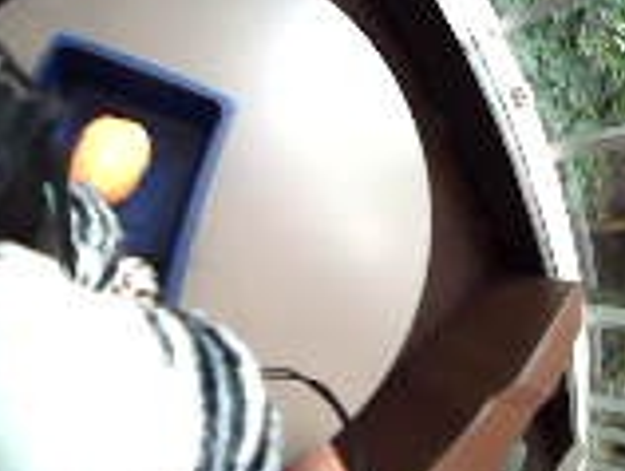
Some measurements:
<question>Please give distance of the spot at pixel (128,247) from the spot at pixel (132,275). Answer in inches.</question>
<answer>Estimated: 3.4 in.</answer>
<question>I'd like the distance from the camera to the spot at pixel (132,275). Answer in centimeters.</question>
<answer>Somewhere near 28.9 cm.</answer>
